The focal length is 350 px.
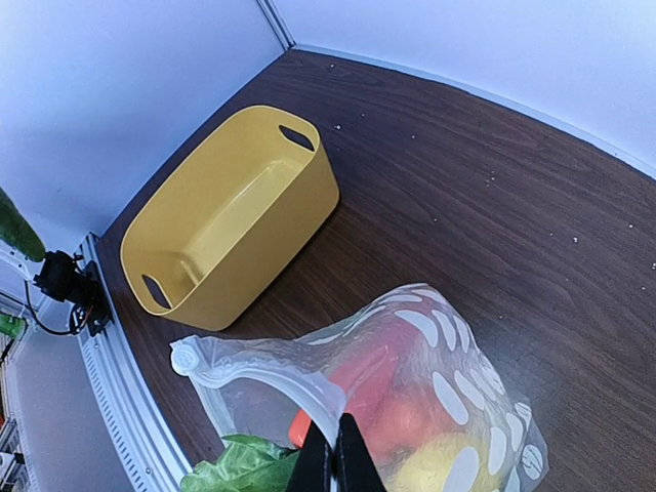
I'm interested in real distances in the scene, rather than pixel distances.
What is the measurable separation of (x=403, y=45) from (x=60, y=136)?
747 millimetres

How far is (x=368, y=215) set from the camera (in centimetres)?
46.8

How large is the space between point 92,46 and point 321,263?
0.668 m

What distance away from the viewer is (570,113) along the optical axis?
409 mm

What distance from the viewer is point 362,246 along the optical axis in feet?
1.474

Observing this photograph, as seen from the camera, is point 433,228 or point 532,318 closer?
point 532,318

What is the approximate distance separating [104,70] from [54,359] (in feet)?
2.141

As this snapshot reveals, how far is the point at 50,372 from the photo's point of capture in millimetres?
568

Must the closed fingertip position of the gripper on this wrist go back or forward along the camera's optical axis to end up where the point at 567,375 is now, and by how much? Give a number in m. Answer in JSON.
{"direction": "forward", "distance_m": 0.194}

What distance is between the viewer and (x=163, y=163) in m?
0.756

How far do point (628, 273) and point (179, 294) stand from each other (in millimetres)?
596

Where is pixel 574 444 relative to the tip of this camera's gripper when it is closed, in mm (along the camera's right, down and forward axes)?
(241, 147, 158)

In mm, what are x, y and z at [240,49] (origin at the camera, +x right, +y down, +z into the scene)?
(-239, -500, 779)

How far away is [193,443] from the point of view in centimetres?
39.3

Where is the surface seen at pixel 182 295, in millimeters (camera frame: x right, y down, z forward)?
(-222, 76, 478)

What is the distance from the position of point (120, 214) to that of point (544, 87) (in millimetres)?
893

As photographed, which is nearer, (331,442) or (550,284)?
(331,442)

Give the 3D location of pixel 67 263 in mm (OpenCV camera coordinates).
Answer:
(-506, 38, 528)

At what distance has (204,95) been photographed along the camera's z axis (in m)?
0.785

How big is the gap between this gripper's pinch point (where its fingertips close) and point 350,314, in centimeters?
31.9

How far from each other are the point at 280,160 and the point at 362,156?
0.140 metres

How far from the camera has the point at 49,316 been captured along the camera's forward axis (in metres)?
0.661

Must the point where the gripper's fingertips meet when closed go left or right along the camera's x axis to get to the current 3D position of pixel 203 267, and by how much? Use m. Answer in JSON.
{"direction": "left", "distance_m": 0.207}

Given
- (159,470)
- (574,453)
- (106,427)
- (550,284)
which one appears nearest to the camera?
(574,453)

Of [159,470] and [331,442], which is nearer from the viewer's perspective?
[331,442]

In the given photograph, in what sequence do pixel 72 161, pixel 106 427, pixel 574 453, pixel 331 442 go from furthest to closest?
1. pixel 72 161
2. pixel 106 427
3. pixel 574 453
4. pixel 331 442

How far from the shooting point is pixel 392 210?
458 mm
